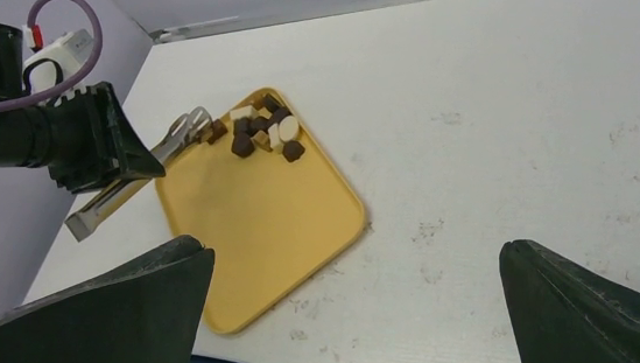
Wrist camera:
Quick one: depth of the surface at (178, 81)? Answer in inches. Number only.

34.4

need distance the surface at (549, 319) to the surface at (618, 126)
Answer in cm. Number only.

45.3

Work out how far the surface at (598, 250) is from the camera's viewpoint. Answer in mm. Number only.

432

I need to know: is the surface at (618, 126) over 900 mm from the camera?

nope

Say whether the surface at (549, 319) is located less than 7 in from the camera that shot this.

yep

